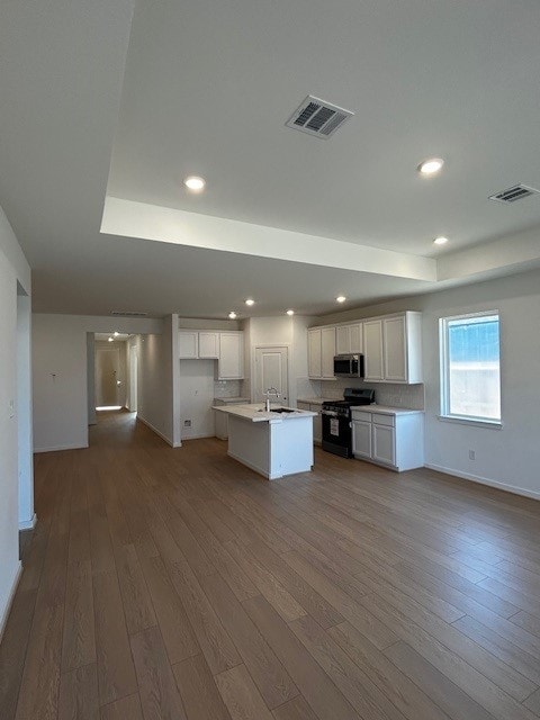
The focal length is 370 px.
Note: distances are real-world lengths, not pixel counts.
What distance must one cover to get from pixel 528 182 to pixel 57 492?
5715mm

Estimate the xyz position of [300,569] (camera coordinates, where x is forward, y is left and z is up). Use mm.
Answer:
(2812, -235, -1595)

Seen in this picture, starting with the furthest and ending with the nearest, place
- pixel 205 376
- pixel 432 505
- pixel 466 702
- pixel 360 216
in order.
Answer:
1. pixel 205 376
2. pixel 432 505
3. pixel 360 216
4. pixel 466 702

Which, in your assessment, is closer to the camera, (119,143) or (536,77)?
(536,77)

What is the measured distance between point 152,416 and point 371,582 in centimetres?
753

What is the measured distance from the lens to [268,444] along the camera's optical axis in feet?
16.7

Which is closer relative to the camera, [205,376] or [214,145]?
[214,145]

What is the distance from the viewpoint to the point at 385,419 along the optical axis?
5.46m

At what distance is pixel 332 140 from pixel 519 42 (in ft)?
2.96

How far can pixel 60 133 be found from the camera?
1613mm

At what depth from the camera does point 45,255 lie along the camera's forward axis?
3365 millimetres

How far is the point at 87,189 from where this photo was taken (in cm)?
212

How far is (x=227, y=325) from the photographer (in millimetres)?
8328

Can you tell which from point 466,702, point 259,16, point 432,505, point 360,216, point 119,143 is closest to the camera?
point 259,16

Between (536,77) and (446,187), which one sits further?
(446,187)

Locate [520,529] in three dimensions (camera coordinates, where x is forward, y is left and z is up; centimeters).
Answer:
(346, -234, -158)

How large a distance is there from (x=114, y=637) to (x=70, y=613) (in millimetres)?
426

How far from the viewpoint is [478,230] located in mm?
3619

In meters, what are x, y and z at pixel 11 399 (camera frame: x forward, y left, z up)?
(2.68, 1.87, -0.29)

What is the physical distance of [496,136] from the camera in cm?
214

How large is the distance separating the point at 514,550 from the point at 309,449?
2.82 metres

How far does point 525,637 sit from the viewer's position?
2100 millimetres

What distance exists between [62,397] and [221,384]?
10.3 feet
